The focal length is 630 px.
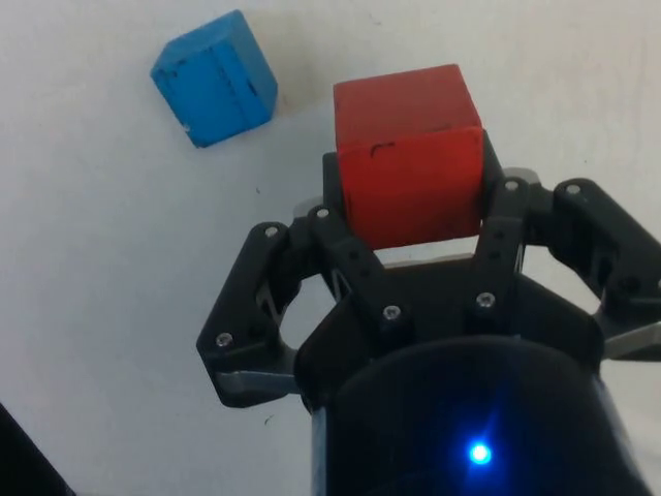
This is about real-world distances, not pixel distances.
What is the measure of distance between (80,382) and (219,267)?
187mm

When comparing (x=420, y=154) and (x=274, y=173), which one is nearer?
(x=420, y=154)

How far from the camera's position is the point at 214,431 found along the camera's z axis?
60.2 cm

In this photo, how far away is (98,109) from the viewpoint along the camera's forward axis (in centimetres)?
39.7

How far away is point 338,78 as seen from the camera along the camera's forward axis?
388mm

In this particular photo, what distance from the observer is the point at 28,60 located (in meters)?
0.379

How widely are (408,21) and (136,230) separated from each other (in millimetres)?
237

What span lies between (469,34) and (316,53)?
0.298 ft

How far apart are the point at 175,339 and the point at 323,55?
0.271 metres

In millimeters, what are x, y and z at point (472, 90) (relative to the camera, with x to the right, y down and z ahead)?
(88, -106, 395)

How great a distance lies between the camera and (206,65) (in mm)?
332

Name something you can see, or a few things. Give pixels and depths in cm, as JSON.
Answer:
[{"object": "blue cube", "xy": [215, 80], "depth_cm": 33.6}, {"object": "red cube", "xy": [409, 156], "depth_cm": 18.8}]

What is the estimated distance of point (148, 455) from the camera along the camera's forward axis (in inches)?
24.49

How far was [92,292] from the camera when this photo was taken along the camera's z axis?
1.613 feet

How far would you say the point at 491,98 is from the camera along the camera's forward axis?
399mm

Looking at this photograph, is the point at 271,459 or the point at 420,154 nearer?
the point at 420,154

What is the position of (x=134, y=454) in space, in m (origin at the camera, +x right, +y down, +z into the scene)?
(-0.194, 0.191, 0.621)

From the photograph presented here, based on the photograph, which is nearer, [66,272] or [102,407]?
[66,272]
